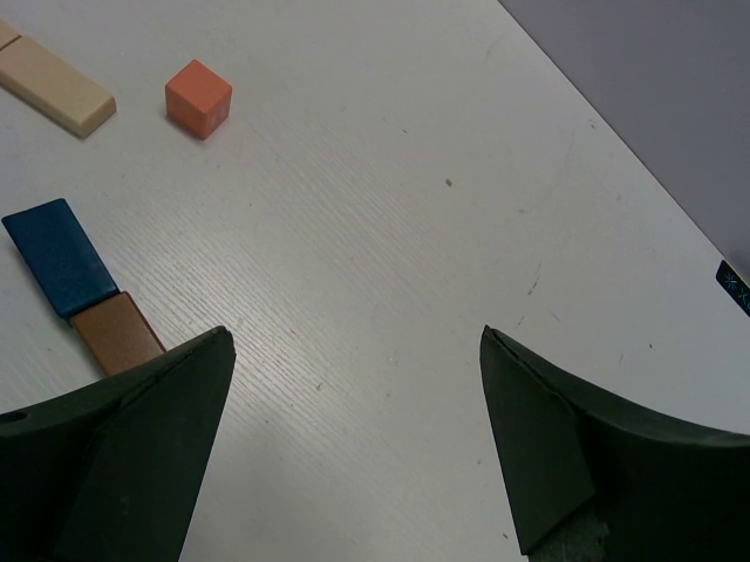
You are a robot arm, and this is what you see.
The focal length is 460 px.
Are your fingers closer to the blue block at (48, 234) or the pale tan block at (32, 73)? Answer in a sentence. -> My pick is the blue block.
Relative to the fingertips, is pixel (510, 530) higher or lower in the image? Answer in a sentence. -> In the image, pixel (510, 530) appears lower than the fingertips.
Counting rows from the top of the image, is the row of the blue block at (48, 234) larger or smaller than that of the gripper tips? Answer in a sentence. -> The row number is smaller for the blue block at (48, 234).
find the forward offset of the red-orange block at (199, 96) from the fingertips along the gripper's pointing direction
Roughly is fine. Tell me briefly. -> Still 19 cm.
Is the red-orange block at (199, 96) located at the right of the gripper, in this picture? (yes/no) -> no
